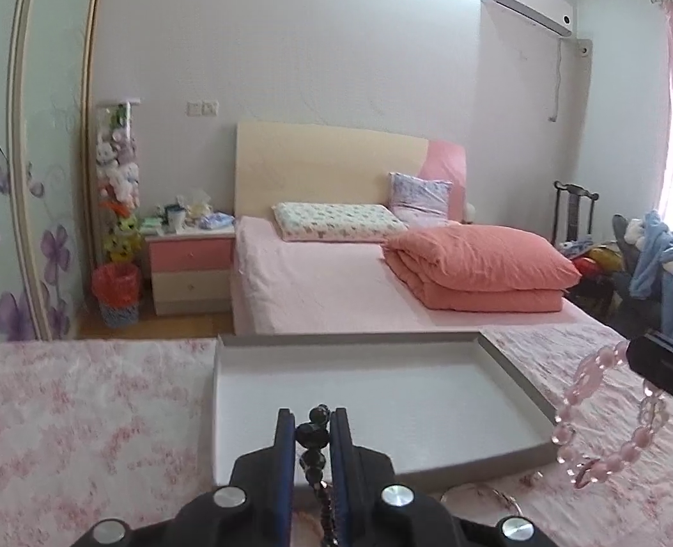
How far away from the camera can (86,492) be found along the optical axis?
21.9 centimetres

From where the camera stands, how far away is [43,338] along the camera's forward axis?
1298 mm

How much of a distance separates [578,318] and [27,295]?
223.8 cm

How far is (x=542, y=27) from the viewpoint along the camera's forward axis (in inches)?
92.19

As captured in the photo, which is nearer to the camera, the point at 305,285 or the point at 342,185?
the point at 305,285

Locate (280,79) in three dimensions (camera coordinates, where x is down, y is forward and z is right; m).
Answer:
(-1.130, 2.065, -0.300)

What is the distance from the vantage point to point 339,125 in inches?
88.74

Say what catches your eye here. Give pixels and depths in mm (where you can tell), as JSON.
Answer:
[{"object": "black bead bracelet", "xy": [317, 459]}, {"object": "grey shallow box", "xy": [378, 407], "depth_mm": 367}, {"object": "nightstand", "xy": [190, 273], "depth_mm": 1928}, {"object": "folded orange quilt", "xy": [480, 273], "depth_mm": 1299}]

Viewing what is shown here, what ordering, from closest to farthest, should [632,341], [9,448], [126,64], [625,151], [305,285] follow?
[632,341] → [9,448] → [305,285] → [126,64] → [625,151]

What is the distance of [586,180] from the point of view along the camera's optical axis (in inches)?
104.00

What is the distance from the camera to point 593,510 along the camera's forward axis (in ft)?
0.802

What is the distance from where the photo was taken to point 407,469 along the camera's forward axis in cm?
29.4

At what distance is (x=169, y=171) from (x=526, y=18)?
108.98 inches

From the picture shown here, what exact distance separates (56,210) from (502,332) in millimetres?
1842

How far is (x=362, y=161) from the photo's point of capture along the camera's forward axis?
2.296 metres

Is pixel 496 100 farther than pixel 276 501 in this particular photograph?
Yes

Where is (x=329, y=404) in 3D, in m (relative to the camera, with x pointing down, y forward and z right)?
(0.126, 0.366, -0.006)

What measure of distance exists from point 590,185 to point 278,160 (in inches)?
93.22
